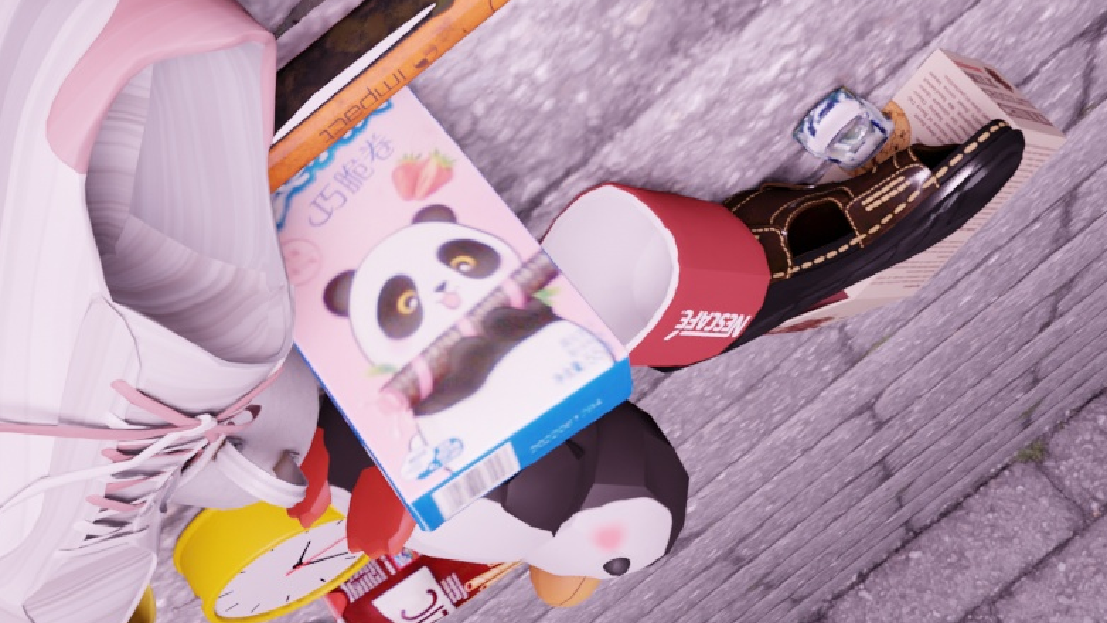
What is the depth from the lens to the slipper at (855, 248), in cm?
75.2
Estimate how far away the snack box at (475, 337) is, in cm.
44.8
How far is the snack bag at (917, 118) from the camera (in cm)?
83.0
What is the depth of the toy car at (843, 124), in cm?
73.9
